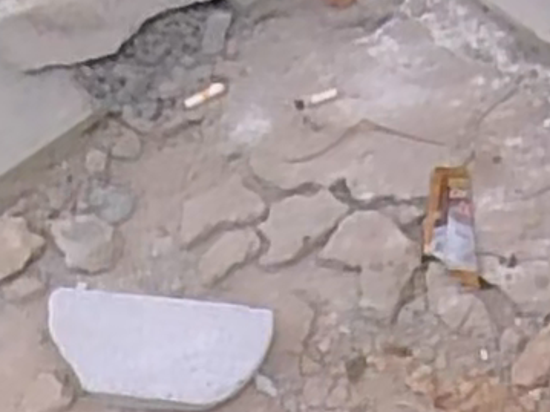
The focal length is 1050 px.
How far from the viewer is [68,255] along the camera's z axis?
784 millimetres

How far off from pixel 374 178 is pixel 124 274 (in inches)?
7.87

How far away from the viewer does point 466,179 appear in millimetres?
780

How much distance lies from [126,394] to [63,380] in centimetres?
5.7

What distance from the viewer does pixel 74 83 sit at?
85.4 cm

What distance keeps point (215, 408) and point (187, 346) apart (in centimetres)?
4.6

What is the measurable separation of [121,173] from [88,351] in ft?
0.564

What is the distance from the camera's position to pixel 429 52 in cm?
85.7

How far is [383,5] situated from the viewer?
0.888 m

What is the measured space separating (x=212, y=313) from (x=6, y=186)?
0.698ft

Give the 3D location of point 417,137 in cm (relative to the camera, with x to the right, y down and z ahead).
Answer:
(11.2, -5.4, 81.3)

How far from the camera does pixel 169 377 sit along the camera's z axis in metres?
0.704

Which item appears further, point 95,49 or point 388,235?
point 95,49

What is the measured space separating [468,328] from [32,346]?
309mm

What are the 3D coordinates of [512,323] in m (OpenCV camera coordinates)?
(0.163, 0.081, 0.710)

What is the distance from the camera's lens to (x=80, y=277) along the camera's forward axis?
2.566 feet

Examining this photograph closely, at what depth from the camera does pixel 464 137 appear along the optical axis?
80.4 cm

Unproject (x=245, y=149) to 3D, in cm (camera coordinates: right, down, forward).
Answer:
(-2.3, -4.5, 83.3)

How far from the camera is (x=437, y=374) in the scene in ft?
2.290
